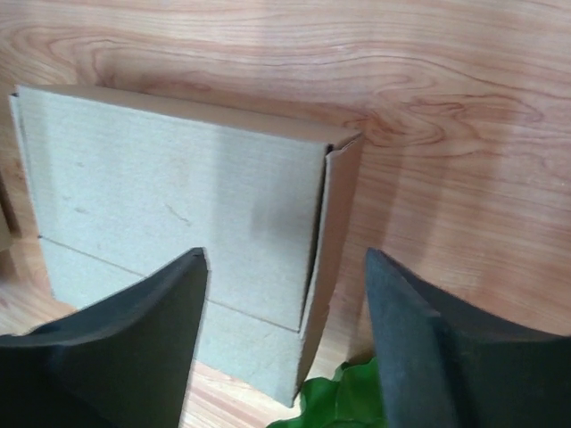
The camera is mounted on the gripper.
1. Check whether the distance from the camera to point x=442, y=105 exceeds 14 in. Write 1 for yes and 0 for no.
0
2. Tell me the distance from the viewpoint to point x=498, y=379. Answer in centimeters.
It's about 5.0 cm away.
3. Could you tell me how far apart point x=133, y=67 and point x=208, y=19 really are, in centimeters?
approx 6.1 cm
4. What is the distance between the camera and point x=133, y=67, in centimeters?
22.9 cm.
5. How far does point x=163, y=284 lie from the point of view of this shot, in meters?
I'd say 0.104 m.
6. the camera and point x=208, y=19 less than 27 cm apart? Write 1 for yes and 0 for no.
1
